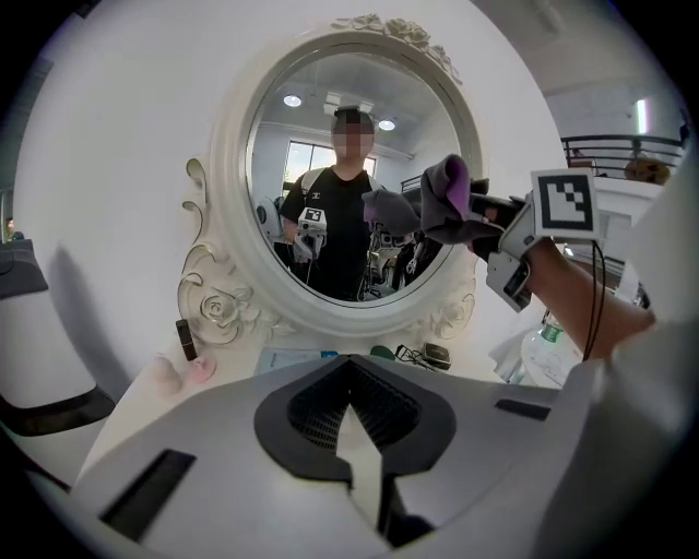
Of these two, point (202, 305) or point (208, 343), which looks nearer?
point (202, 305)

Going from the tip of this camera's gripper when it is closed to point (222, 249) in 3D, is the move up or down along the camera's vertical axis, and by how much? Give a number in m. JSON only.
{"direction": "up", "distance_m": 0.095}

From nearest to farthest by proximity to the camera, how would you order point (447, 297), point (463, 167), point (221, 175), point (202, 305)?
point (463, 167)
point (221, 175)
point (202, 305)
point (447, 297)

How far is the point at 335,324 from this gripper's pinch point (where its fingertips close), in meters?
0.18

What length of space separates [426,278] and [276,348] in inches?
13.51

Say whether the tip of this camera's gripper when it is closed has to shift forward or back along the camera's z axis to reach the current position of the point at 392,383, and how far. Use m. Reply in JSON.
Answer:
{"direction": "back", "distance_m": 0.039}

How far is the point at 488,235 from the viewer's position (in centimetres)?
16.6

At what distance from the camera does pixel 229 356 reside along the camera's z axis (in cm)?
24.0

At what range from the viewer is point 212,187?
172 mm

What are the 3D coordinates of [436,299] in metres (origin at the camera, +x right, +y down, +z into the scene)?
(0.190, 0.048, 0.331)

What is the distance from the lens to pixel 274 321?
0.869 feet

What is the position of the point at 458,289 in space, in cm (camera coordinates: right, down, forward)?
(26.3, 2.9, 35.2)

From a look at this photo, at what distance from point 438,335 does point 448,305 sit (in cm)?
8.5

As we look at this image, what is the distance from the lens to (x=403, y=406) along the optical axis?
0.06 m

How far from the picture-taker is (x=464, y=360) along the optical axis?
12.95 inches

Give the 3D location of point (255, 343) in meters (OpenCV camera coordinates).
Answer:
(-0.171, 0.120, 0.267)

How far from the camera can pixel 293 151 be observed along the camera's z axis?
3.36 meters

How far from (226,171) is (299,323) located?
0.838 feet

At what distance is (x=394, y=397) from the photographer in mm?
65

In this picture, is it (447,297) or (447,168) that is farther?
(447,297)

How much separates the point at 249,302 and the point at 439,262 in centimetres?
39.0

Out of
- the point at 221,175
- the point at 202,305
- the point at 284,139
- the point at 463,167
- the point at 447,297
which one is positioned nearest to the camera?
the point at 463,167

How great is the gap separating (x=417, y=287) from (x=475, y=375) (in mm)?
248

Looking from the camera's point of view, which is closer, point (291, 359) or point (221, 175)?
point (221, 175)

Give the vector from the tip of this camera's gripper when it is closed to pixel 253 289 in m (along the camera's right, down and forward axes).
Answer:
(-0.156, -0.034, 0.127)

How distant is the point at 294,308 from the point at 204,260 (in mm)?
161

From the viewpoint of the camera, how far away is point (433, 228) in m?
0.22
